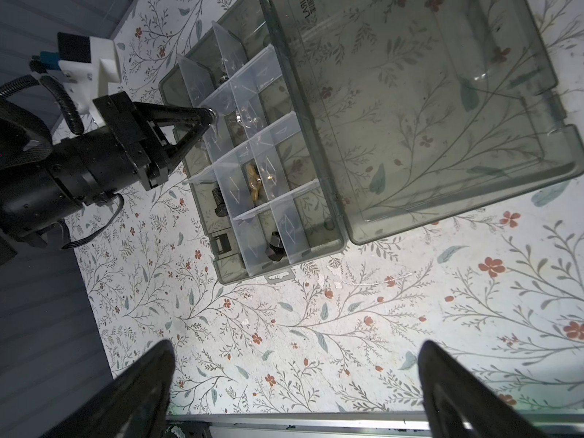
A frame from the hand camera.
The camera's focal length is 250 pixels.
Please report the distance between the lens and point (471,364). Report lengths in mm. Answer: 258
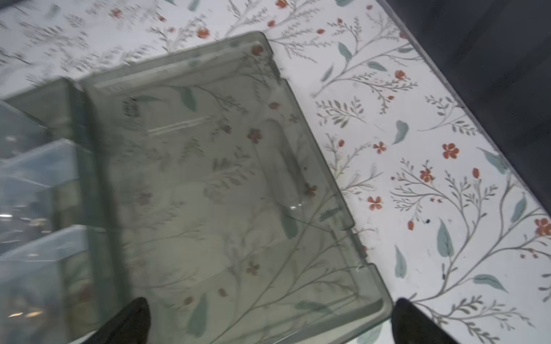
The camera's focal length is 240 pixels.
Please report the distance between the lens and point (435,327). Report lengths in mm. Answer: 78
